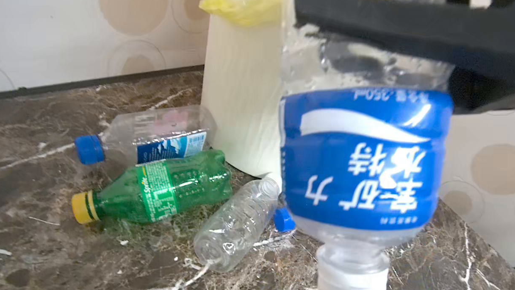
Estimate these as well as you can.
If the green Sprite bottle at (159, 189) were pushed directly away from the centre of the photo, which way would it move in the image, left or right?
Answer: Left
Rotating the image by a full turn, which half holds the green Sprite bottle at (159, 189), right or left?
Answer: Left
